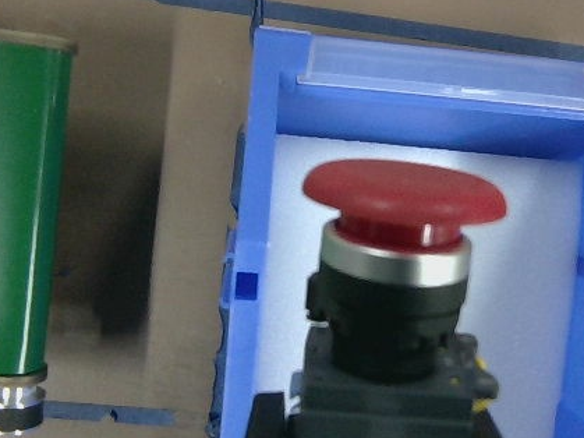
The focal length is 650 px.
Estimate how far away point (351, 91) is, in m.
0.306
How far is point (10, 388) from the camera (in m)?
0.295
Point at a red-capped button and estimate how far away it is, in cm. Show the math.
Location: (396, 204)
Edges: (310, 197), (505, 213)
Apparent size = sqrt((505 - 310)**2 + (213 - 197)**2) = 196 px
Actual size ~ 4.0 cm
Depth = focal length * actual size / apparent size = 650 * 4.0 / 196 = 13.3 cm
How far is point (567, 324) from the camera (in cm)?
36.3
